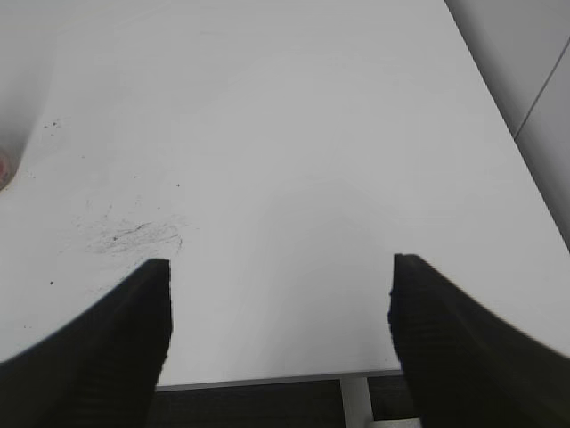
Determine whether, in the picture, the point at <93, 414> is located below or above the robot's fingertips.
below

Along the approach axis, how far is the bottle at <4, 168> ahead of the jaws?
31.9 centimetres

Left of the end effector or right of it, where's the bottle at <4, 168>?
left

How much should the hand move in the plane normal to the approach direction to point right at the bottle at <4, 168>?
left: 27.1 centimetres / down: 8.3 centimetres

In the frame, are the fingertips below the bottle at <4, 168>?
yes

